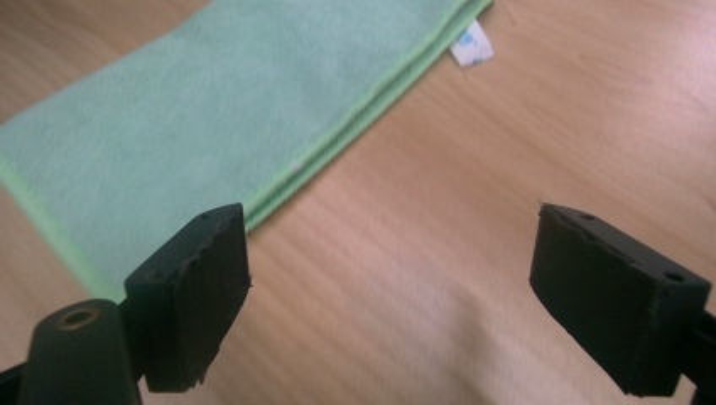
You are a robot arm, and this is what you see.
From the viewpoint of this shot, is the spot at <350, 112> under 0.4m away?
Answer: Yep.
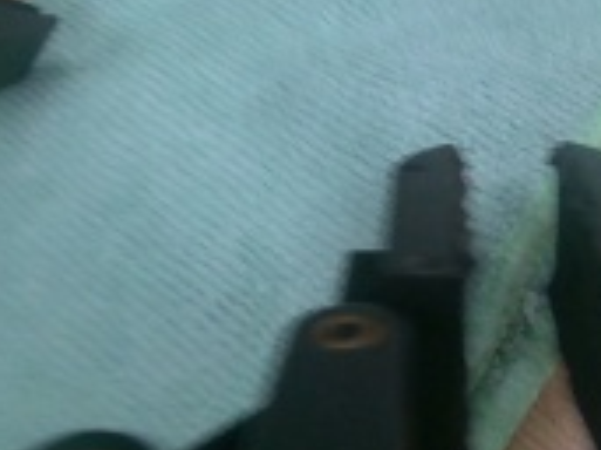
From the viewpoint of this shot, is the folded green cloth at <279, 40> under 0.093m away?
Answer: Nope.
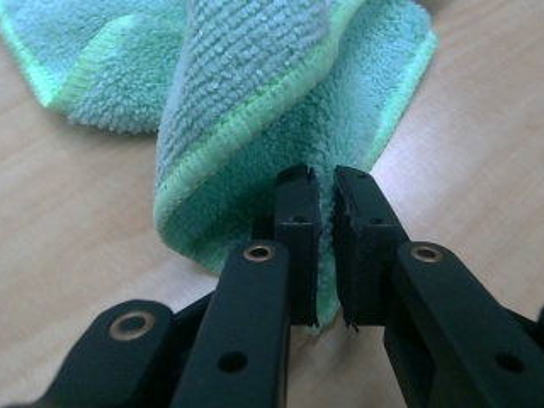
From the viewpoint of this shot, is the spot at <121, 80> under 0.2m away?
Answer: Yep.
